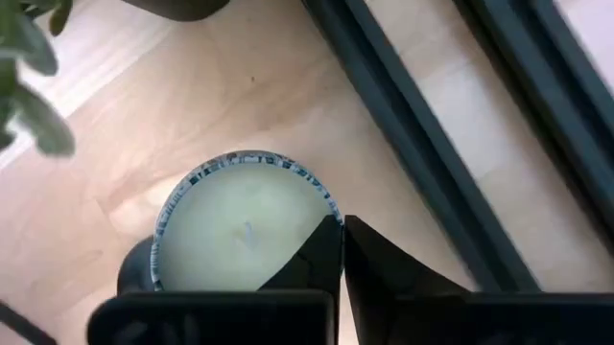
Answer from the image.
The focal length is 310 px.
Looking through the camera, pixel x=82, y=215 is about 7.3 inches away.
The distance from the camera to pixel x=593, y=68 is 4.3 inches.
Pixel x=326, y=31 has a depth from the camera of 5.2 inches.
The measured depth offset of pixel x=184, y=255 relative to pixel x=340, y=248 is 1.3 inches.
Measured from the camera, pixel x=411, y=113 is 5.0 inches away.
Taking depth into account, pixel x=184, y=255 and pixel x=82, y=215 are 4.6 inches apart.
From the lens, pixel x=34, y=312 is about 7.9 inches away.
